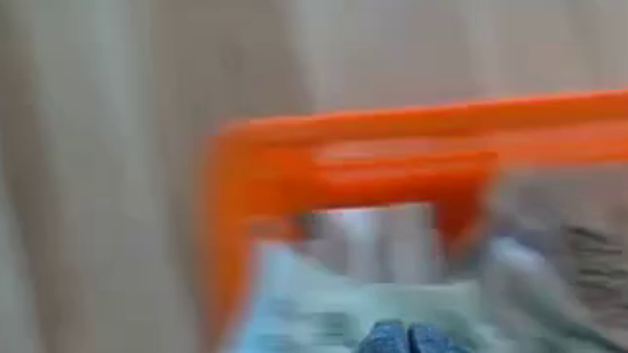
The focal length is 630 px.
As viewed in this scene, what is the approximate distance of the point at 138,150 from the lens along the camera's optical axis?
0.170 meters

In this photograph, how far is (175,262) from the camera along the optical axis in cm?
17.0

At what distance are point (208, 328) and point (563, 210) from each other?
0.319 ft

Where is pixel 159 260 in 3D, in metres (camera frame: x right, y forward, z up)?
(-0.041, 0.170, -0.023)

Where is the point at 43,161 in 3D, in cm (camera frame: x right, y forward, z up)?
(-7.2, 17.3, 0.3)

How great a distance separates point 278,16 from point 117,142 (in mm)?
54

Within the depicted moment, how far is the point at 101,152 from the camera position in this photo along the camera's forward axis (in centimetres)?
17.1

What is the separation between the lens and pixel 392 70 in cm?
16.4

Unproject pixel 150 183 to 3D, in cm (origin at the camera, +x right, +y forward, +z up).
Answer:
(-4.3, 17.0, -0.2)

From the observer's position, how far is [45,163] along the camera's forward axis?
0.566ft

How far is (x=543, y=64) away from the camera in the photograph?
0.528 ft

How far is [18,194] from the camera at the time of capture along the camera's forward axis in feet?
0.568

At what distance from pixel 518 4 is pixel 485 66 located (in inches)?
0.68

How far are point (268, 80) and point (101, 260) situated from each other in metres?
0.066

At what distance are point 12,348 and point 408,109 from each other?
12.6cm

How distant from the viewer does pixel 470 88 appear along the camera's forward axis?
0.163m

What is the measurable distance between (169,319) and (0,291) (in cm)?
4.7

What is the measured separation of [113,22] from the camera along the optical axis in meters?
0.170
